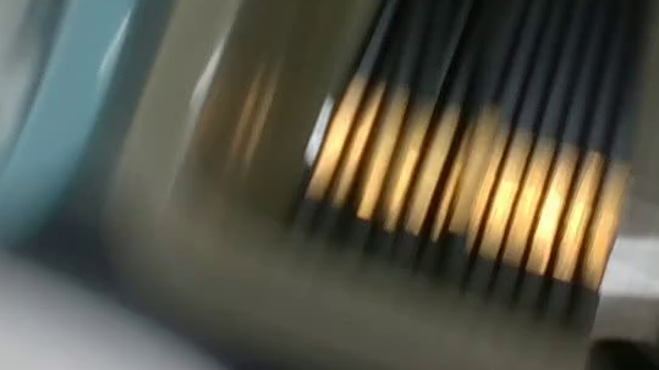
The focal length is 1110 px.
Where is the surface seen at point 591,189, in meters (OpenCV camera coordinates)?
(0.073, 0.001, 0.311)

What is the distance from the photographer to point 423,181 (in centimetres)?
31.0

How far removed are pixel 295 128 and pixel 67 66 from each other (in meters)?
0.07

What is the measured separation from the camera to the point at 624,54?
12.54 inches

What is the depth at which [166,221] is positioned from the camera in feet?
0.79

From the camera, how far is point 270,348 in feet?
1.04

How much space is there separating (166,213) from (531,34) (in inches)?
5.15

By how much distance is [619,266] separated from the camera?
309 mm

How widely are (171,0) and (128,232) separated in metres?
0.05

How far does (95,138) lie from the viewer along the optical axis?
0.24 m

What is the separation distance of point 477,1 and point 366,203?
0.222ft

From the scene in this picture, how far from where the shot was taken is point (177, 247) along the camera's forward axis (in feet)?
0.79

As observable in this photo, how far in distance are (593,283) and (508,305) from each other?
0.97 inches

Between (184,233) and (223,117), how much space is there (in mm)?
27

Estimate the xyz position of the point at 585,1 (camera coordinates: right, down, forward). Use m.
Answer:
(0.074, -0.053, 0.320)

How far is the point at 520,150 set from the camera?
31.2cm

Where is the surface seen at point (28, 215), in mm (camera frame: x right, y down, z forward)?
(-65, 7, 242)

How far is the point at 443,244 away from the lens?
12.14 inches
